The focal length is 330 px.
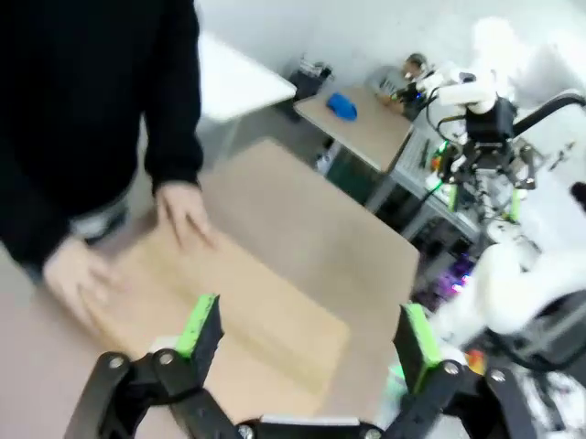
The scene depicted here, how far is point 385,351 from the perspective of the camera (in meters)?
0.660

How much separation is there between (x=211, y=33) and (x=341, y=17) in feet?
5.051

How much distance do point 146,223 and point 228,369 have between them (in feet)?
1.180

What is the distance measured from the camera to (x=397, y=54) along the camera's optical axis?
2.622 meters

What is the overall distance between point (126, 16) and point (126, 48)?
55mm

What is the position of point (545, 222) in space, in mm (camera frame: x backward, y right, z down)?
(-1499, 1429, -10)

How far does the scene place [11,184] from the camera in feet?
1.107

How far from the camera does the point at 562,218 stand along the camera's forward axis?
1418mm

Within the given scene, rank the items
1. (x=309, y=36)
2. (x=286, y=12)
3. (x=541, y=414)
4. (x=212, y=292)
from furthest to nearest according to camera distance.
(x=309, y=36), (x=286, y=12), (x=541, y=414), (x=212, y=292)

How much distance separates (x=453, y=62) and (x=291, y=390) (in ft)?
9.697

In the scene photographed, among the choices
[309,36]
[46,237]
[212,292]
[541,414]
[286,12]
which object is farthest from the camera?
[309,36]

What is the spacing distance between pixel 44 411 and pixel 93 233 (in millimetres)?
411

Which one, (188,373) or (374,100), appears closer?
(188,373)

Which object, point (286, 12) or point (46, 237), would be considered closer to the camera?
point (46, 237)

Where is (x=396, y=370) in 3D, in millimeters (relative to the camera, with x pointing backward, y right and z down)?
(-793, 273, 389)

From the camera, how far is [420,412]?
0.074 m

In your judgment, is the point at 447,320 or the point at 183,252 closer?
the point at 183,252

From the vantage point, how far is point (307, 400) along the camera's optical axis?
41.7 centimetres

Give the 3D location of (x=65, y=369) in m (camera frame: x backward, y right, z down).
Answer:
(-0.384, -0.344, 0.220)

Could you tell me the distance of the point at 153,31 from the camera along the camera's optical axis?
0.452 meters

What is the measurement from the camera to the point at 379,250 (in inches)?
34.88

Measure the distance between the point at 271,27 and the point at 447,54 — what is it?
5.007 ft

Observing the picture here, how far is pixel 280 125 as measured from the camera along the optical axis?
9.093 ft
